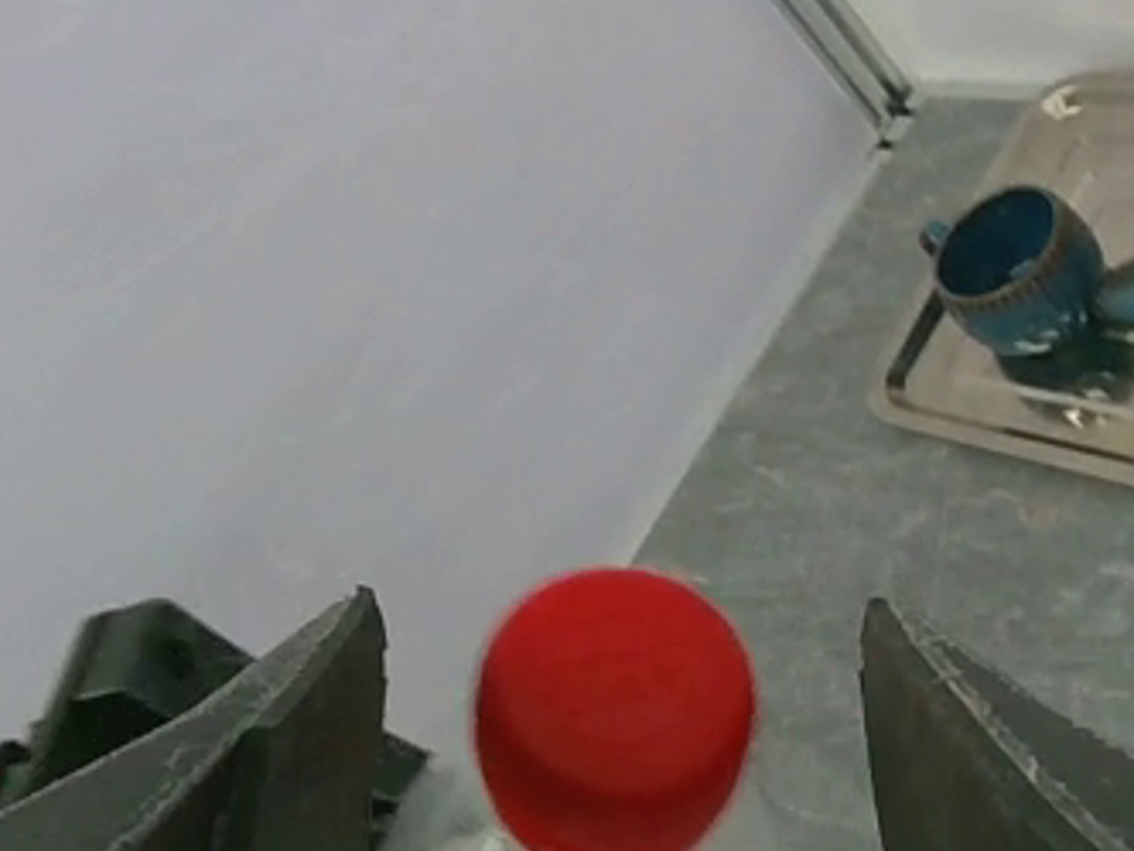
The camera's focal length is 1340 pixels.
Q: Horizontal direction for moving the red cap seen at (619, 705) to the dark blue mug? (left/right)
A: right
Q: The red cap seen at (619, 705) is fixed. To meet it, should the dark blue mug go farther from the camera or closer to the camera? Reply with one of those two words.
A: closer
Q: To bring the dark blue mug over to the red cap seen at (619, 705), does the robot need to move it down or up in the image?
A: down
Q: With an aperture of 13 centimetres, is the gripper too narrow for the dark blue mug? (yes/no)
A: no
